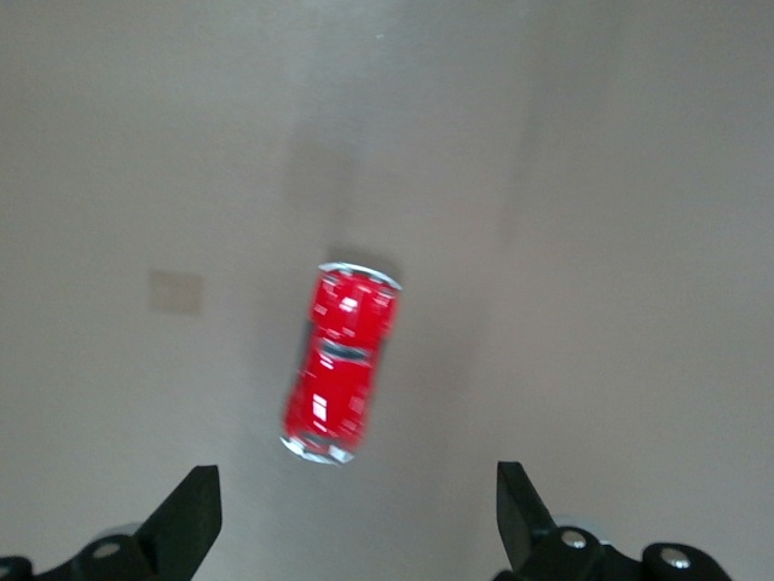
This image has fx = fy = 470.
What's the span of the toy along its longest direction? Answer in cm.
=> 12 cm
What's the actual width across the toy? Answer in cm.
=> 4 cm
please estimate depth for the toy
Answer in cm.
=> 25 cm
